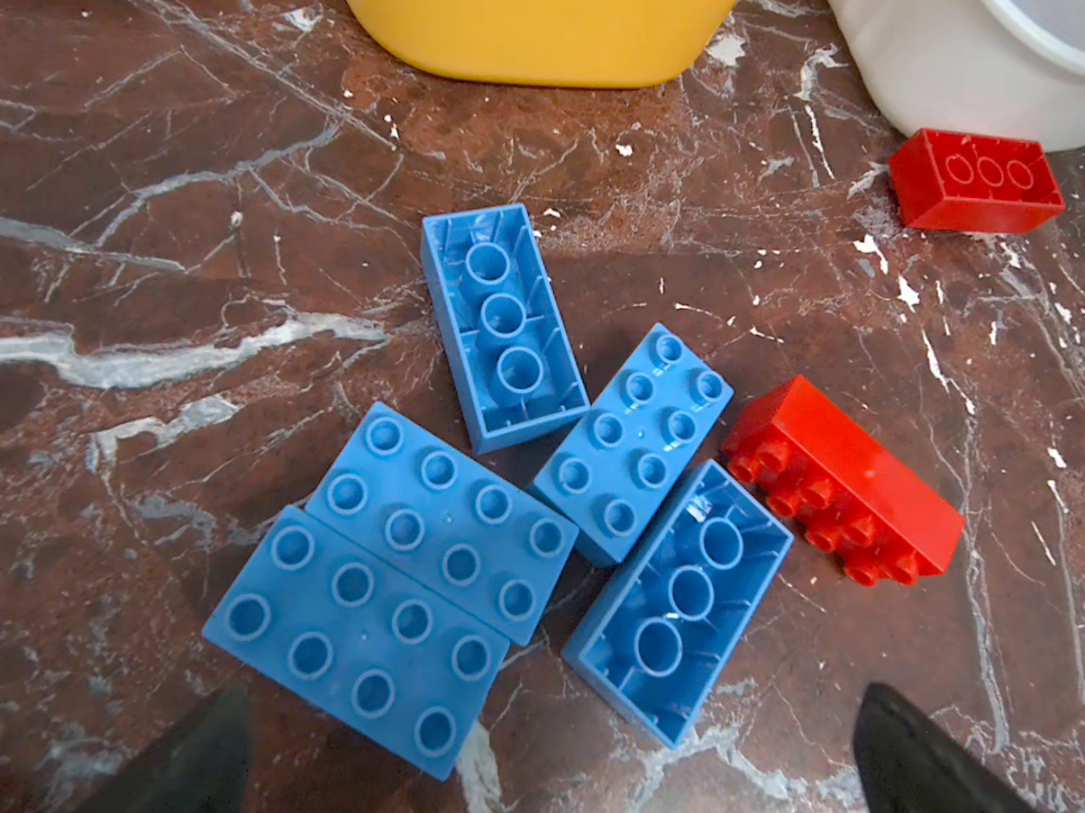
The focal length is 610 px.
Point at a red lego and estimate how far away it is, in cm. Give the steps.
Position in the image: (875, 519)
Edges: (805, 535), (882, 446)
Size in the image = sqrt((882 - 805)**2 + (535 - 446)**2) = 118 px
Real size ~ 3.6 cm
Depth = focal length * real size / size in the image = 610 * 3.6 / 118 = 18.6 cm
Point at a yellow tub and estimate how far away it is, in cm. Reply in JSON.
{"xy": [527, 1], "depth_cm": 18.5}
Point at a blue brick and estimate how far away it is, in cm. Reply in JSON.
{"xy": [509, 349], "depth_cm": 17.2}
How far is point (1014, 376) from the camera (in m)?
0.247
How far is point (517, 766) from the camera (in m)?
0.159
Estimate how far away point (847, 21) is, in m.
0.275
